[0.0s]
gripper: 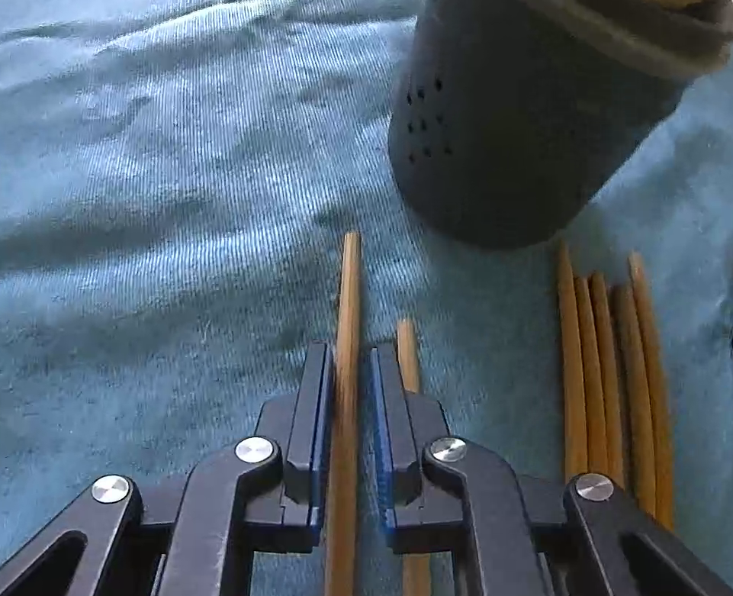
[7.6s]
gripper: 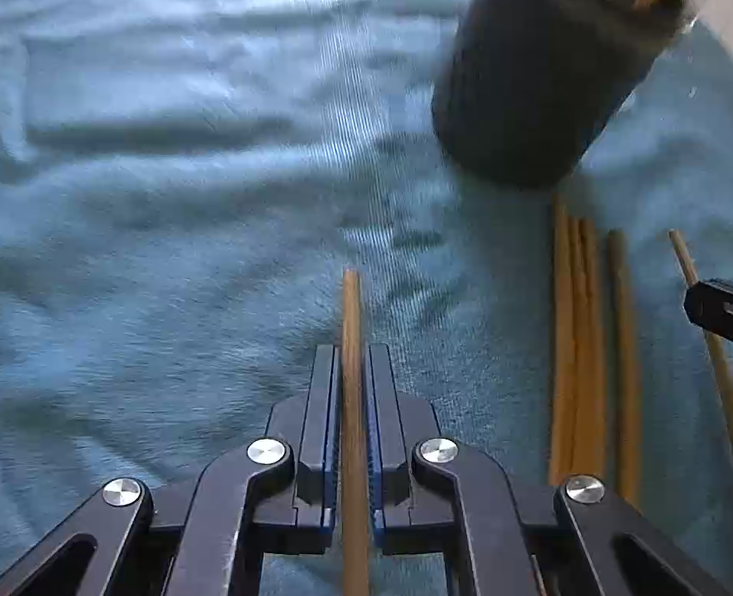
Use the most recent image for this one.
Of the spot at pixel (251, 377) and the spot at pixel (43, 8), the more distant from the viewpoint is the spot at pixel (43, 8).
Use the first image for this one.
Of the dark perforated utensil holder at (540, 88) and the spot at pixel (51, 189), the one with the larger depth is the spot at pixel (51, 189).
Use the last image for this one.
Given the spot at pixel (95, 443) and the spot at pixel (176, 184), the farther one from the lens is the spot at pixel (176, 184).
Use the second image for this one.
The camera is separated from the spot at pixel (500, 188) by 0.190 meters.
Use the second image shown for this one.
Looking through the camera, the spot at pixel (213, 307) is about 0.150 meters away.
